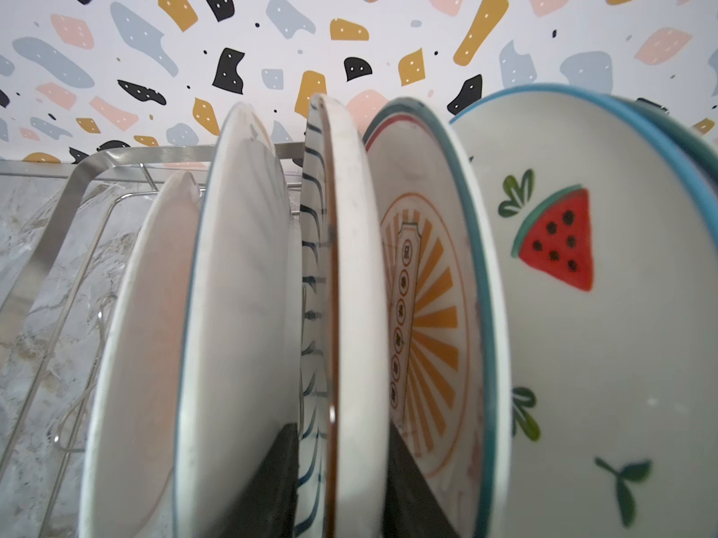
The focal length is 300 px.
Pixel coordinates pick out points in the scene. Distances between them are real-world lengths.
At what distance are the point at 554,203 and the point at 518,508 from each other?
0.360ft

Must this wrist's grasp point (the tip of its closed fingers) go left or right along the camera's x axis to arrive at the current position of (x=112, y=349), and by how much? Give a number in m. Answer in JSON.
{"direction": "left", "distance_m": 0.062}

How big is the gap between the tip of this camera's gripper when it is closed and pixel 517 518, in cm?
8.1

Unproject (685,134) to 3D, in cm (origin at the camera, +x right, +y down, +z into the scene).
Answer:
(8.5, -3.3, 8.5)

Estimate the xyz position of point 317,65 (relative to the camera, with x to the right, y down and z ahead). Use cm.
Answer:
(-4.0, -17.7, 27.6)

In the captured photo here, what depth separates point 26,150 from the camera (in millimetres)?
355

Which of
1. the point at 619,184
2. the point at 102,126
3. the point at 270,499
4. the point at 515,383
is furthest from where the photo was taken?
the point at 102,126

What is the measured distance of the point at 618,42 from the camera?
261 mm

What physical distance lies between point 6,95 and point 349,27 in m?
0.374

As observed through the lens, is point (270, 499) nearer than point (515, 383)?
Yes

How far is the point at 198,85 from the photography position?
0.955 feet

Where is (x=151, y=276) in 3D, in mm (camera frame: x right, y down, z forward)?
(-68, 2, 94)

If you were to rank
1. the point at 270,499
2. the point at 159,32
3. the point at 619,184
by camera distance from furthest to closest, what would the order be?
the point at 159,32
the point at 619,184
the point at 270,499

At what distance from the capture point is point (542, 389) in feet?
0.386

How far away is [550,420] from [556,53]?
0.947ft

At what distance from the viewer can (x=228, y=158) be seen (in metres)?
0.074

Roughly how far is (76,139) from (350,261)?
464mm

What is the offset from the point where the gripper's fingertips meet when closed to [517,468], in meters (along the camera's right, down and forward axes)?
(0.068, 0.023, 0.029)

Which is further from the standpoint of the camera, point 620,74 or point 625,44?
point 620,74

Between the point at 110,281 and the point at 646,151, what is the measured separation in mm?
377

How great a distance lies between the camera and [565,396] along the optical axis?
10.9 cm

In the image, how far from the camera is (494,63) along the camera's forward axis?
276 millimetres

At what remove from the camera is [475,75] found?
28.3 cm

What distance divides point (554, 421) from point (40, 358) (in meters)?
0.372

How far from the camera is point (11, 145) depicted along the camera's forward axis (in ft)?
1.143

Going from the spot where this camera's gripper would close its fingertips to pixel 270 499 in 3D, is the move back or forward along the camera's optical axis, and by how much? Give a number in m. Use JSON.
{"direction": "back", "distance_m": 0.032}

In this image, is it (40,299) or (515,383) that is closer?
(515,383)
